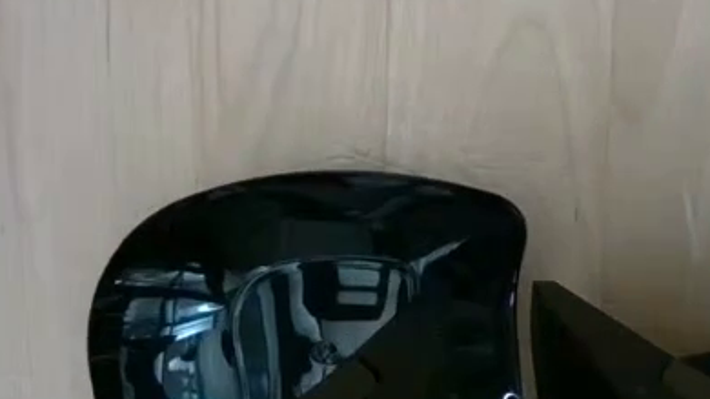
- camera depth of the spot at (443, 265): 114 mm
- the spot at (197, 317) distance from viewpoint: 125 mm
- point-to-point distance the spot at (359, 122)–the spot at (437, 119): 17 mm
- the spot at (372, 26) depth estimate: 129 mm
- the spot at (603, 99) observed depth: 121 mm
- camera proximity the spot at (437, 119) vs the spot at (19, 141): the spot at (437, 119)
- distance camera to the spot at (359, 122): 132 mm
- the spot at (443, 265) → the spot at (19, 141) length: 108 mm
